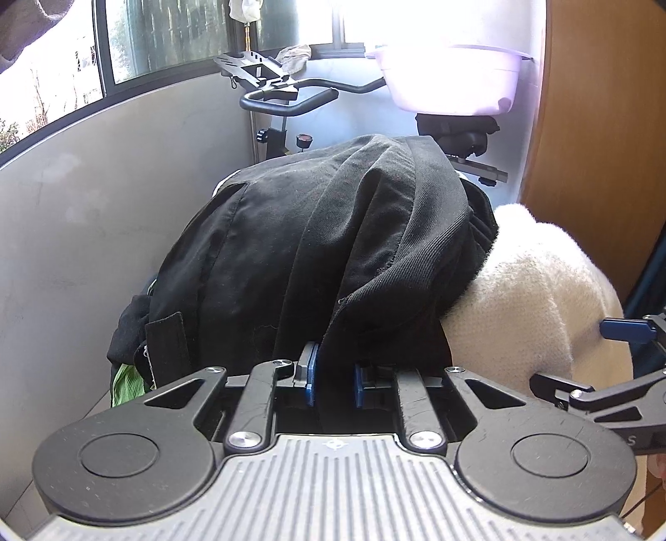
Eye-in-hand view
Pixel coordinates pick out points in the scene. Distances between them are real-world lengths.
A straight line from point x=112, y=253 to point x=130, y=89 would be 26 inches long.
From the lens, point x=454, y=27 is about 31 inches away.
The estimated depth of point x=160, y=53 from the camera is 37 inches.
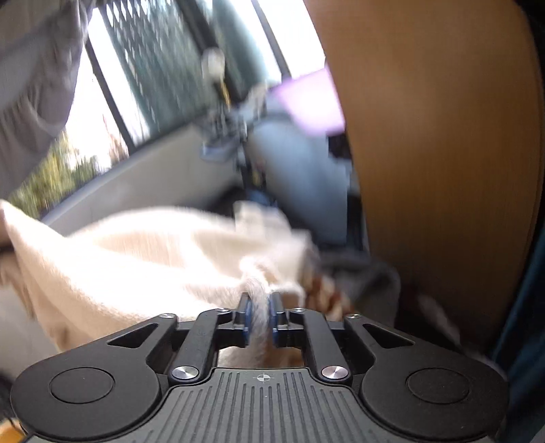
A straight line from point x=409, y=70 to point x=50, y=222 would be 55 inches long.
From the lens, point x=396, y=217 is about 14 inches away.
The estimated depth of point x=409, y=70 from the camera is 8 inches.
